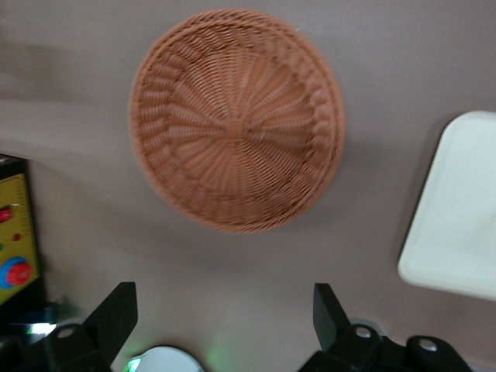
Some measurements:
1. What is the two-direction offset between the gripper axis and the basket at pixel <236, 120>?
Left by 0.6 cm; up by 10.6 cm.
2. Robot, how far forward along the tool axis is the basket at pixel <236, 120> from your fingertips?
About 30.0 cm.
